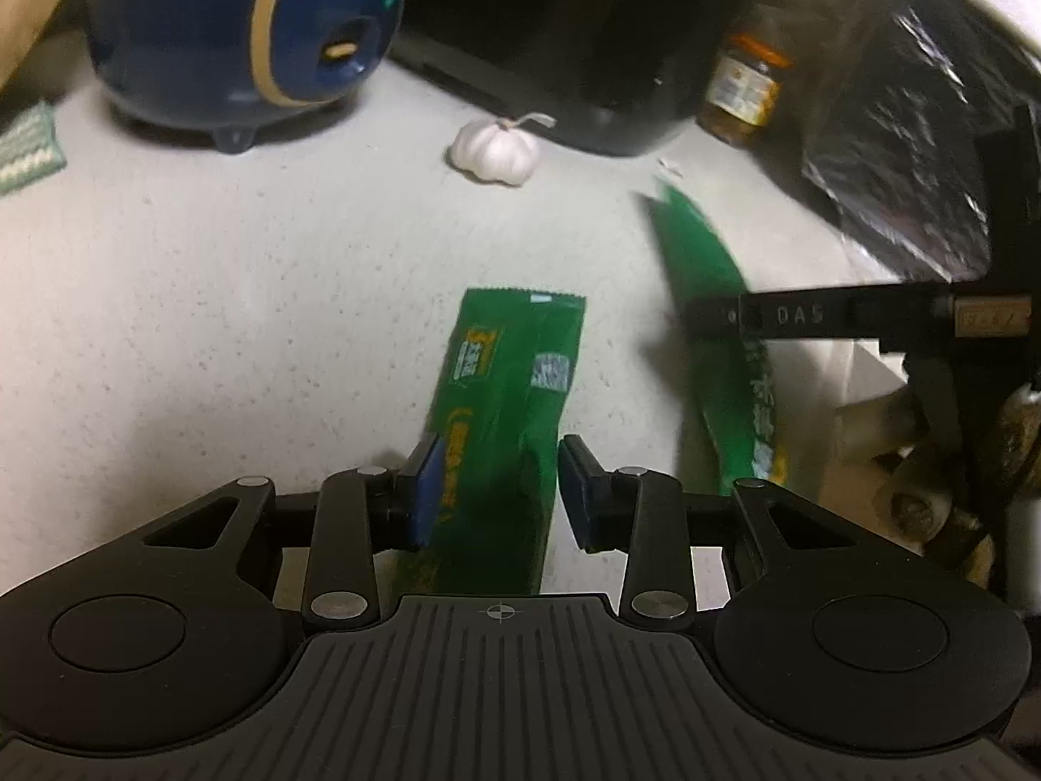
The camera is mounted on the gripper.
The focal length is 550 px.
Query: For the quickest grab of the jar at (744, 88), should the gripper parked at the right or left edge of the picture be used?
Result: right
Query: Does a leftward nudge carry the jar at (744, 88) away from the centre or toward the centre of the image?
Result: toward the centre
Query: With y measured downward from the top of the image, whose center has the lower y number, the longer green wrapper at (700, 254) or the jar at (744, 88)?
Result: the jar
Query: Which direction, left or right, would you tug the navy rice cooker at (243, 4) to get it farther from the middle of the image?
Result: left
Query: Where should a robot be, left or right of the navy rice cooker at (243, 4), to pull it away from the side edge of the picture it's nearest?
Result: right
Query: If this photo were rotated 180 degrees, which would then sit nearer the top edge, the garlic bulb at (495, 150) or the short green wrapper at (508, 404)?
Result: the short green wrapper
